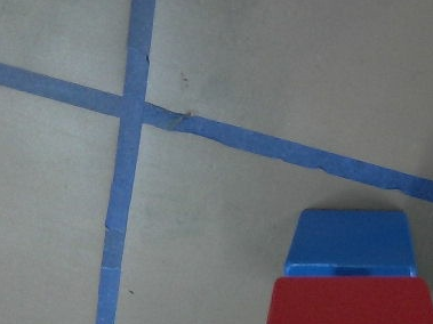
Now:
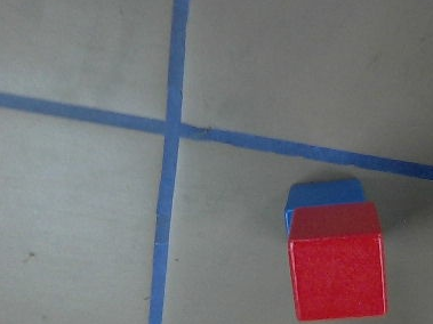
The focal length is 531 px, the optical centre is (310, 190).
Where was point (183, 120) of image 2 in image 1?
[148, 98]
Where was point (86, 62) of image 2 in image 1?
out of view
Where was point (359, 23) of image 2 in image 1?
out of view
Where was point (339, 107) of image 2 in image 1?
[389, 102]
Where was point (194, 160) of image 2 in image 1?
[163, 158]
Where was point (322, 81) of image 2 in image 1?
[367, 59]
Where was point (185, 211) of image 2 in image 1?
[146, 229]
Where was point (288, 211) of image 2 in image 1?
[291, 265]
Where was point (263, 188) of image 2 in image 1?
[261, 210]
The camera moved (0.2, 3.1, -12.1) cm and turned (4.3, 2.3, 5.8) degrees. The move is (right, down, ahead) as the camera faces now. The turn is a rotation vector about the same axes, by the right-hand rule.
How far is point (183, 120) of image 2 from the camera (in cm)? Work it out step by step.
In image 1: (148, 98)
Lens distortion: small
Without the rotation = (148, 98) rotated by (-4.3, -2.3, -5.8) degrees = (119, 155)
Shift in x = 119 - 183 = -64 px
Pixels from centre = 119 - 310 = -191 px
Depth = (focal length · move right - pixels from centre · move ahead) / shift = (531 · 0.2 - (-191) · (-12.1)) / (-64) = (106.2 - 2311.1) / (-64) = -2204.9 / (-64) = 34.5 cm
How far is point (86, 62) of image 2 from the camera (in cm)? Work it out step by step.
In image 1: out of view, so can't triangulate
Estimated depth ≈ 34.1 cm
